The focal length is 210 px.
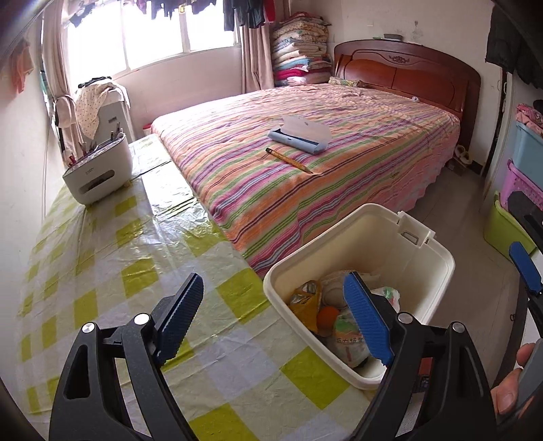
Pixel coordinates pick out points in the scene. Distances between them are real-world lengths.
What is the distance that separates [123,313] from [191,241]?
0.459 ft

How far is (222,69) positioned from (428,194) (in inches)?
107.35

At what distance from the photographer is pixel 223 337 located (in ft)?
0.575

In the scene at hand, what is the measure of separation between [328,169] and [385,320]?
14.17 inches

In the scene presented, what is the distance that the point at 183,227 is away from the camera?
0.301m

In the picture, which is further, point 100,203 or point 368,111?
point 368,111

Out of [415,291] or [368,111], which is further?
[368,111]

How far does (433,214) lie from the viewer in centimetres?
90.8

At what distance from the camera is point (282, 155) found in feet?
1.385

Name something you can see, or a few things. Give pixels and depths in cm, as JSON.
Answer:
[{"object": "white trash bin", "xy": [437, 271], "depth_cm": 22.1}, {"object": "table", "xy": [102, 271], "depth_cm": 24.0}]

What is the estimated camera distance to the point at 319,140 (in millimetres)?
437

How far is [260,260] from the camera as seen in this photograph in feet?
1.019

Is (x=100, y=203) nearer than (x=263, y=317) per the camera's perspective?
No

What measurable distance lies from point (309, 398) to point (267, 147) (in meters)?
0.475

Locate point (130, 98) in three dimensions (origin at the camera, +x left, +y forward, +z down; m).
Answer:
(1.682, 1.716, -1.469)

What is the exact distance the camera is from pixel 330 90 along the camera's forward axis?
52.75 inches

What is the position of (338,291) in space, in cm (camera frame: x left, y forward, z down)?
(-9.6, 28.6, 10.1)

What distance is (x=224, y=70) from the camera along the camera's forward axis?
2188 millimetres
